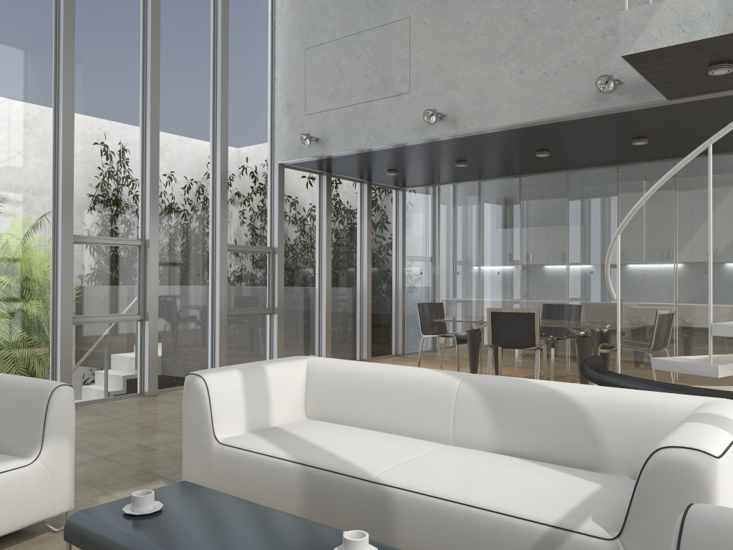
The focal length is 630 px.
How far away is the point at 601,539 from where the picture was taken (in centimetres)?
207

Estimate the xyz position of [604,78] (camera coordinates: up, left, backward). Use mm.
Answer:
(1643, -1990, -5308)

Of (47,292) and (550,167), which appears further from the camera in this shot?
(550,167)

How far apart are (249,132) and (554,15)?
12.4ft

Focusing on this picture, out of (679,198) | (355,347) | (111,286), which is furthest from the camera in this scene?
(355,347)

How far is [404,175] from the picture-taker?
8.99 metres

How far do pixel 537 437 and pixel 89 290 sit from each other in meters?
4.80

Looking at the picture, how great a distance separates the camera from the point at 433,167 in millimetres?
8359

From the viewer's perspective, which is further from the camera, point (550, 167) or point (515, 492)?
point (550, 167)

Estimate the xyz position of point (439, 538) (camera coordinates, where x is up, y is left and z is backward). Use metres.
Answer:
(-1.01, -0.28, -2.43)

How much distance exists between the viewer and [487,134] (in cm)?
645

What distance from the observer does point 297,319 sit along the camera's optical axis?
8437 millimetres

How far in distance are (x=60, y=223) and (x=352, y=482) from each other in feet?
14.4

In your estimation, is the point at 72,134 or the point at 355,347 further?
the point at 355,347

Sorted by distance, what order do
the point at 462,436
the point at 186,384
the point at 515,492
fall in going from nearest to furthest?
the point at 515,492, the point at 462,436, the point at 186,384

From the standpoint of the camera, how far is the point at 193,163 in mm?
7139

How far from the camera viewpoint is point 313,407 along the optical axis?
3.78 m

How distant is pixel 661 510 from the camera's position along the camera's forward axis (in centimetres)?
194

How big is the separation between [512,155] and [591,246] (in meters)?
1.79

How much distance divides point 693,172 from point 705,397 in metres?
5.79

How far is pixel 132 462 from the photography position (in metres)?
4.16

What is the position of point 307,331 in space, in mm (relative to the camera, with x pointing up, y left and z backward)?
(-760, 799, -8586)

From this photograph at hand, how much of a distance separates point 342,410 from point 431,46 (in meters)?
4.42
